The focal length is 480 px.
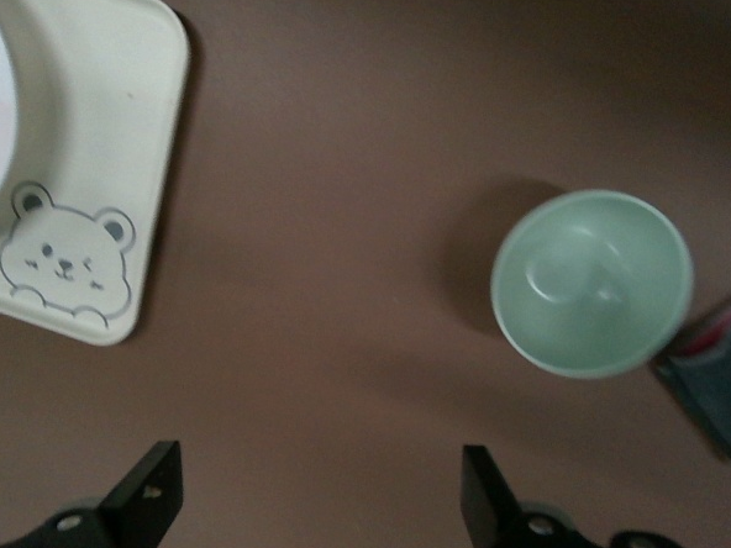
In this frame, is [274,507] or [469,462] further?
[274,507]

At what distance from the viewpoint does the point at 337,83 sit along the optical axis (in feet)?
1.118

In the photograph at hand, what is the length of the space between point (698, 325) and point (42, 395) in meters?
0.543

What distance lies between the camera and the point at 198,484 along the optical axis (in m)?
0.422

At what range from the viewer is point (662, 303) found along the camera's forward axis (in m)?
0.316

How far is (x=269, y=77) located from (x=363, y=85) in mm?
68

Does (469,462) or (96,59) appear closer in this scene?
(469,462)

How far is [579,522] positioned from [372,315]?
25.1cm

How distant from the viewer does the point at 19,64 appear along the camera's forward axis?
35.2 cm

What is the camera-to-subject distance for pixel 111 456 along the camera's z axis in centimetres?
42.3

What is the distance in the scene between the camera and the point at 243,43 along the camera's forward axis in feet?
1.116

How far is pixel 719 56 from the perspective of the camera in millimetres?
318

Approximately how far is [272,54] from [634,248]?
284mm

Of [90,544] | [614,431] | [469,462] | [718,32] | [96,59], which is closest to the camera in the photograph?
[90,544]

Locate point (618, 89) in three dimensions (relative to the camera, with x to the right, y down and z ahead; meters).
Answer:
(0.171, -0.125, 0.327)

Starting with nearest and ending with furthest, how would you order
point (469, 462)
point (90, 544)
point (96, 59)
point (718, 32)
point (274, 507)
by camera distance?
point (90, 544) < point (469, 462) < point (718, 32) < point (96, 59) < point (274, 507)

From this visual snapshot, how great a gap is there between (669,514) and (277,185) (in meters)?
0.414

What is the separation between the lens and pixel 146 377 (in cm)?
40.3

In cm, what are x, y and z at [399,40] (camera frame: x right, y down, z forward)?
(2.3, -16.2, 33.2)

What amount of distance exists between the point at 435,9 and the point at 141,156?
238mm

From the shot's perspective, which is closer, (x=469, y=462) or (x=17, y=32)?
(x=469, y=462)

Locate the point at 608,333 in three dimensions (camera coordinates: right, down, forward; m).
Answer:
(0.169, 0.042, 0.334)

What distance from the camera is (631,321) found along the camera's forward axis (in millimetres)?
329
